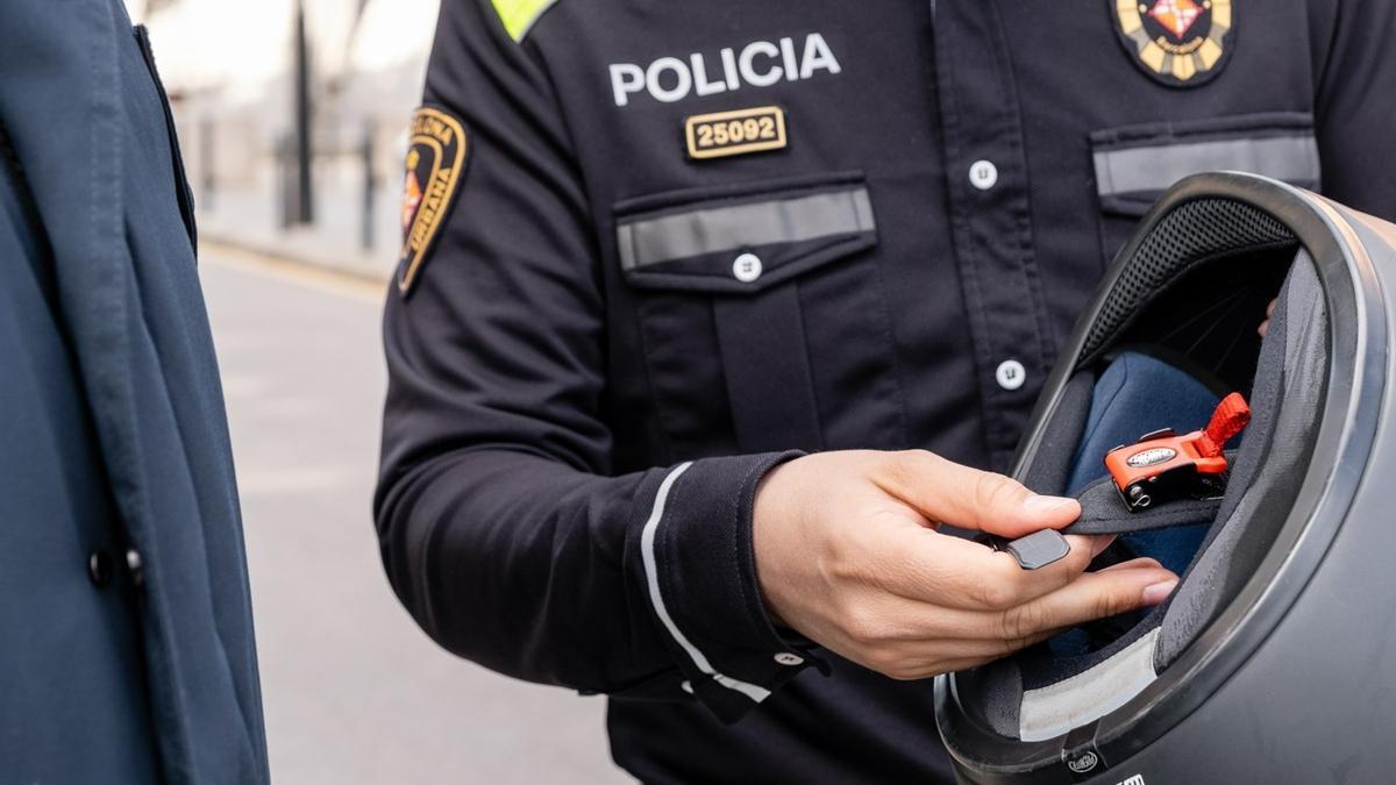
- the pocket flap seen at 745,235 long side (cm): 12.4
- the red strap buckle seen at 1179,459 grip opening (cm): 2.9
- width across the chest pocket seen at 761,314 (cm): 12.8
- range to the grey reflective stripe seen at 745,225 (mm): 1286
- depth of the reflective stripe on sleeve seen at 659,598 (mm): 1134
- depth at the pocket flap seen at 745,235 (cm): 128.4
